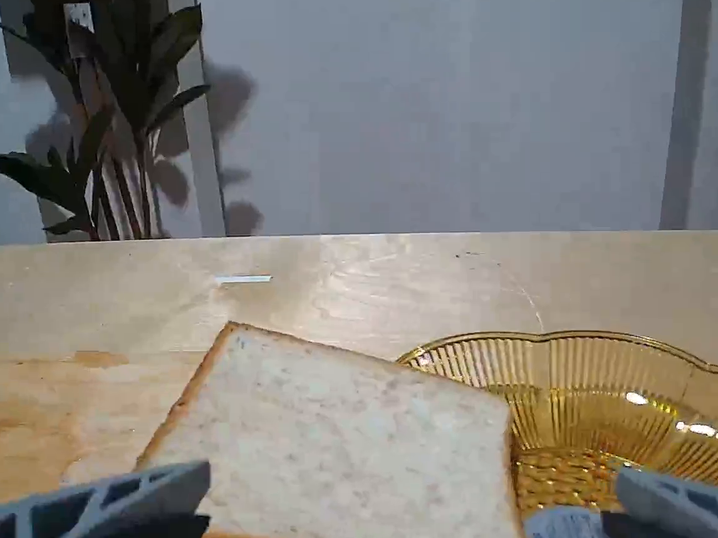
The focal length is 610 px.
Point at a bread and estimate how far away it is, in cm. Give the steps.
Location: (361, 490)
Edge pixels: (156, 432), (520, 528)
Span in the image = √((520 - 156)² + (528 - 432)²) = 376 px
True span ≈ 12.6 cm
Distance = focal length × true span / span in the image = 610 × 12.6 / 376 = 20.4 cm
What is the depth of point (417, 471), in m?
0.217
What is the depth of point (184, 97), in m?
1.506
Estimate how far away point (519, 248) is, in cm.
50.6
